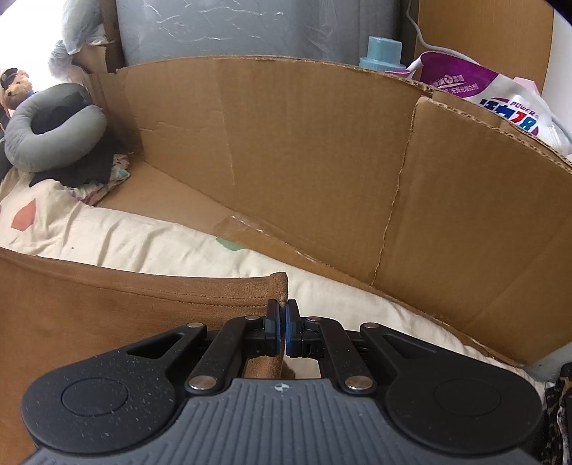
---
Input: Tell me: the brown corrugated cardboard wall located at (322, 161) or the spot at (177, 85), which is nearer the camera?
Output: the brown corrugated cardboard wall located at (322, 161)
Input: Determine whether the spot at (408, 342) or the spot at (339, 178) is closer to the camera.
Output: the spot at (408, 342)
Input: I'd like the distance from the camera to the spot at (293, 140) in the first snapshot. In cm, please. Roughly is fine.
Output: 22 cm
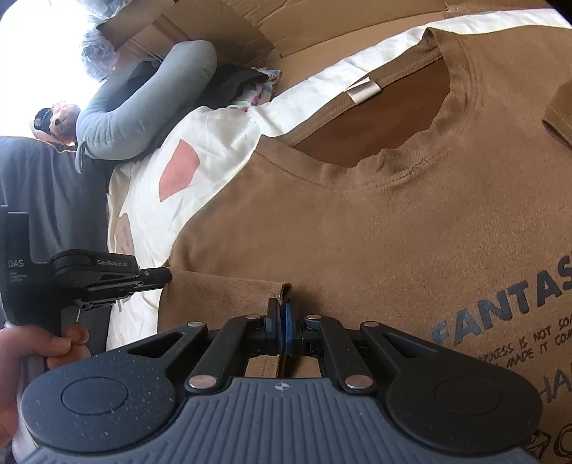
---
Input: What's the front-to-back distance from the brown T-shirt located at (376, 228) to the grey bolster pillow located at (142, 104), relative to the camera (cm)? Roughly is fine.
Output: 15 cm
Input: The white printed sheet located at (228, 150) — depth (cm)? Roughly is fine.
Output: 28 cm
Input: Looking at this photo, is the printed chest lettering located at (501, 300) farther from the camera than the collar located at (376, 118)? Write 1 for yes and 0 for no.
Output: 0
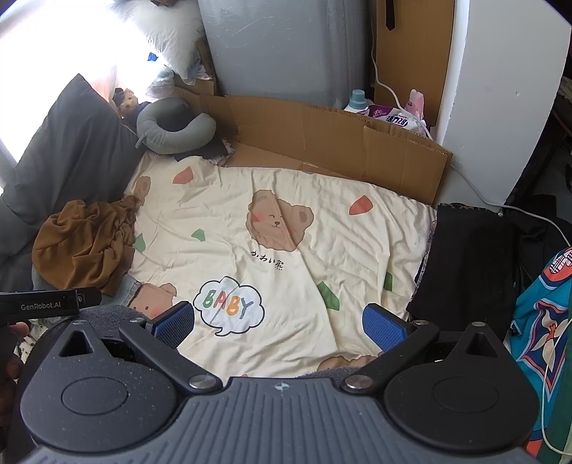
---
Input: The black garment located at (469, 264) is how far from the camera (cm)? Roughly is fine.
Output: 49 cm
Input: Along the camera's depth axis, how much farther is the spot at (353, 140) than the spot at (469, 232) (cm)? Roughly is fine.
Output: 19 cm
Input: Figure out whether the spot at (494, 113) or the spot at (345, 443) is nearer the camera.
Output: the spot at (345, 443)
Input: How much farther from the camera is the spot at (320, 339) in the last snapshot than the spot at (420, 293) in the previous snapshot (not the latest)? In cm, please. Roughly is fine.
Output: 42 cm
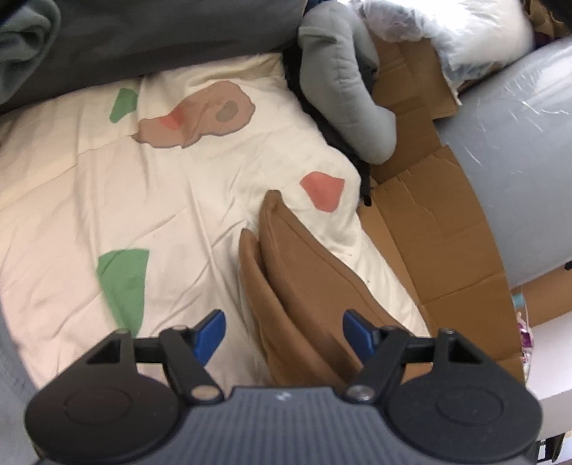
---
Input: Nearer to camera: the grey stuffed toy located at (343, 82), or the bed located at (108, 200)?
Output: the bed
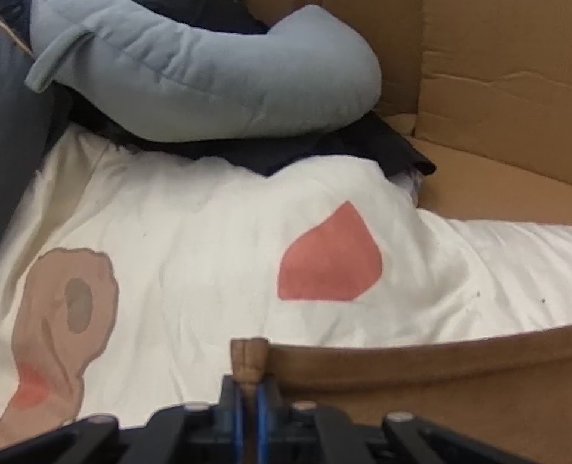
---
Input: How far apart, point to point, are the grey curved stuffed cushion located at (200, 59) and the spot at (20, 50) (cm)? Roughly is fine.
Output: 14 cm
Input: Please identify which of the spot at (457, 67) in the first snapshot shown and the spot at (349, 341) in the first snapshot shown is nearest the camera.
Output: the spot at (349, 341) in the first snapshot shown
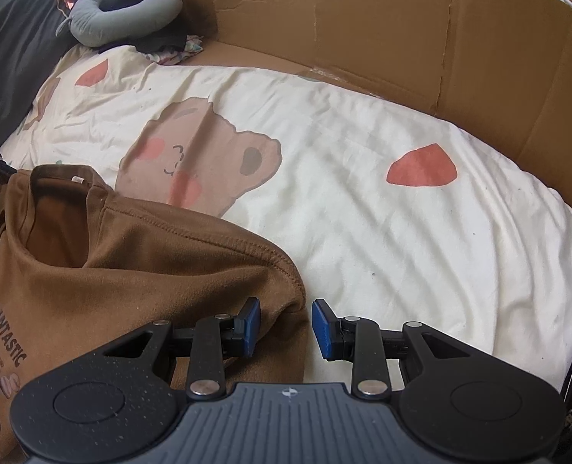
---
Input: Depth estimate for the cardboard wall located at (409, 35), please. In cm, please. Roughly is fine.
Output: 25 cm
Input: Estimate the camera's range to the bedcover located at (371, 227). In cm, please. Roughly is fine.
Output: 22 cm
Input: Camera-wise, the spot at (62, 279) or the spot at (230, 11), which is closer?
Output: the spot at (62, 279)
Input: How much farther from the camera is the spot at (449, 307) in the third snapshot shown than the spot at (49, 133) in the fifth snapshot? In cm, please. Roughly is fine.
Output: 19 cm
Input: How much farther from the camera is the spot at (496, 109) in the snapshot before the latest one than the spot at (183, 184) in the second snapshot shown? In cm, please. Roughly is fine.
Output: 14 cm
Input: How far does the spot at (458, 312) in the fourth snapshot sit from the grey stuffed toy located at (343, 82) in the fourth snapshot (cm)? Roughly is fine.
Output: 53 cm
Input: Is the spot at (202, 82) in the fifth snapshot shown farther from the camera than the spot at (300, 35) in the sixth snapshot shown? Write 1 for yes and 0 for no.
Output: 0
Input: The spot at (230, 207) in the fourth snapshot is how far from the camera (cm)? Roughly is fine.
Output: 27 cm
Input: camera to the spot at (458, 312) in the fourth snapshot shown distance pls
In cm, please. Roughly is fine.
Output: 50 cm
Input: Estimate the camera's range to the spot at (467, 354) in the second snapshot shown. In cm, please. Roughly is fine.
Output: 9 cm
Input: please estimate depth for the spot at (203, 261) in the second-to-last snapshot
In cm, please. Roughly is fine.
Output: 25 cm
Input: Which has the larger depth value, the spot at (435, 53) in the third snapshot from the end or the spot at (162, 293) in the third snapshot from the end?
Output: the spot at (435, 53) in the third snapshot from the end
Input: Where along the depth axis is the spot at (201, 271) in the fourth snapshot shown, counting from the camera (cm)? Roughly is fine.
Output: 23 cm
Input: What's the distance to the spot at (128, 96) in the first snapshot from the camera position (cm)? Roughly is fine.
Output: 38 cm
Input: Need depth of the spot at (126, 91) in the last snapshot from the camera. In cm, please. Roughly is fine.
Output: 39 cm
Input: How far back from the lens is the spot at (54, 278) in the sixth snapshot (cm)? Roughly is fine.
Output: 14 cm
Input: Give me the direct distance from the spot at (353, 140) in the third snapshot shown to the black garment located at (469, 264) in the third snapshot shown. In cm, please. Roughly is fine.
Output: 45 cm
